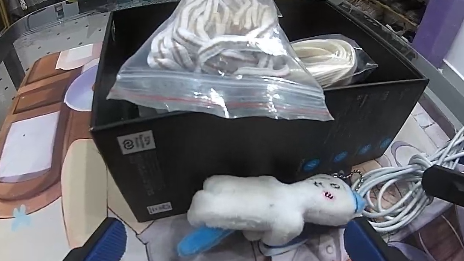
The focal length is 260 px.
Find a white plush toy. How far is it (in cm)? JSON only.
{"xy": [270, 210], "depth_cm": 10.7}
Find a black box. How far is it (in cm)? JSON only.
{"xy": [160, 158], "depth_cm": 9.9}
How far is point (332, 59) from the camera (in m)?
0.158
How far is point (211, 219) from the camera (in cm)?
10.3
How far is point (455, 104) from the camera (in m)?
0.283
